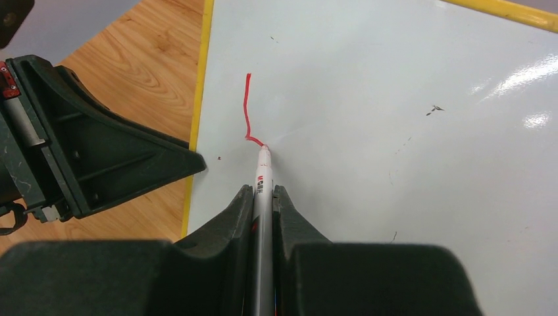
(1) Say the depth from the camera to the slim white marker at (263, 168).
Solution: 15.7 centimeters
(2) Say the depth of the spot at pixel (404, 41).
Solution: 13.5 centimeters
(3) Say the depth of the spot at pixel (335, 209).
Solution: 19.2 centimeters
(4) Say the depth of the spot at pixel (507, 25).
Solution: 11.8 centimeters
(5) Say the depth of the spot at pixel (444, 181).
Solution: 15.6 centimeters
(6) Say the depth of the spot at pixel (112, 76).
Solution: 41.9 centimeters
